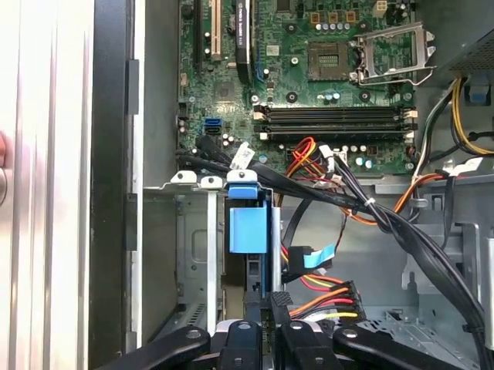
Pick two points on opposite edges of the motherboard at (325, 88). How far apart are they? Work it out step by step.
Physical size ≈ 24.3 cm
Edge pixels: (180, 88), (413, 88)
Size in the image = 413 - 180 = 233 px
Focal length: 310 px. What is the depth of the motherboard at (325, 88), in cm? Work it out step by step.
Distance from the camera = focal length × physical size / size in the image = 310 × 24.3 / 233 = 32.3 cm
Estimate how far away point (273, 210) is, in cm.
18.7
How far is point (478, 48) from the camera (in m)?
0.24
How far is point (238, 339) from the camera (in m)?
0.10
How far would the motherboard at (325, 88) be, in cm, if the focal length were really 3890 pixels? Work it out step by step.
Distance from the camera = focal length × physical size / size in the image = 3890 × 24.3 / 233 = 405.7 cm
